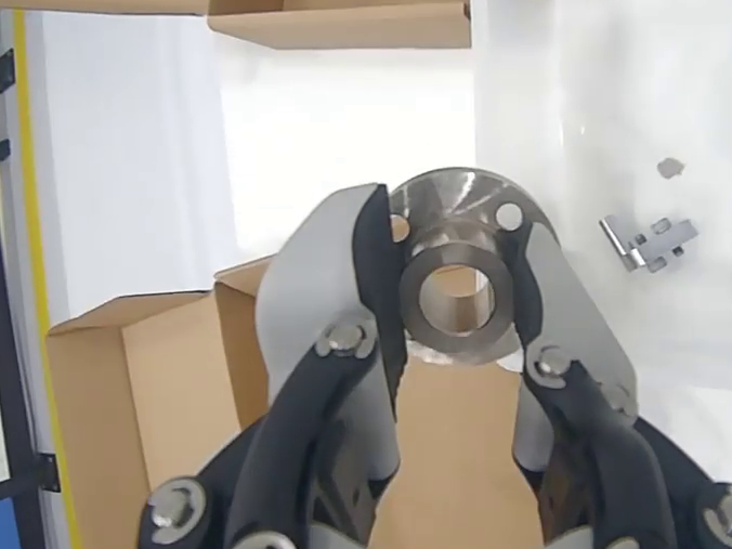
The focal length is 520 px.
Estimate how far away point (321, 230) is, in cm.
11.7
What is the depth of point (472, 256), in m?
0.129
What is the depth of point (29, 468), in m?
1.328
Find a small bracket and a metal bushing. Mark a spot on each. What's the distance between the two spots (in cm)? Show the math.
Small bracket: at (662, 243), depth ~ 28.0 cm
Metal bushing: at (455, 214), depth ~ 13.6 cm
Offset across the image ~ 12.2 cm
Depth offset = 28.0 - 13.6 = 14.4 cm
Distance = sqrt(offset across the image**2 + depth offset**2) = sqrt(12.2**2 + 14.4**2) = 18.9 cm
